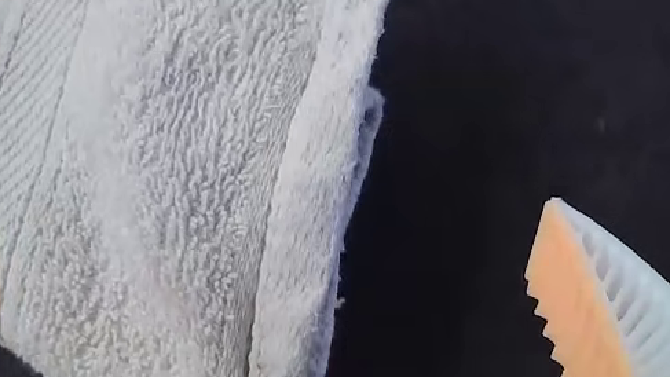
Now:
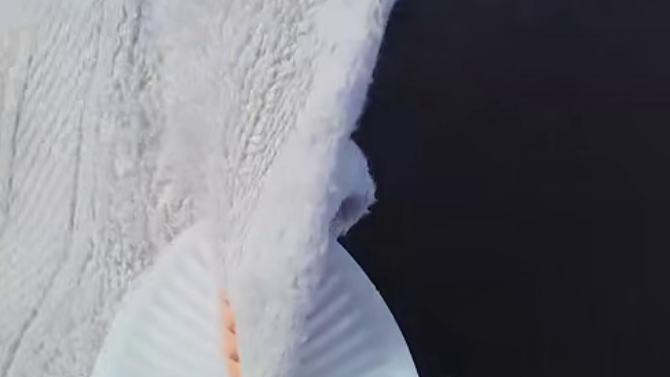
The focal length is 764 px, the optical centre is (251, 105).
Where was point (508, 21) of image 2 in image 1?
out of view
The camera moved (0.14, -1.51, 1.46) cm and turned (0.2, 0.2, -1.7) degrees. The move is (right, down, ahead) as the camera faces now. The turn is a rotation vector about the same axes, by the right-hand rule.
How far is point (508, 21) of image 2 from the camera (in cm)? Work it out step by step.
Match in image 1: out of view, so can't triangulate
Depth by eye ≈ 15.6 cm
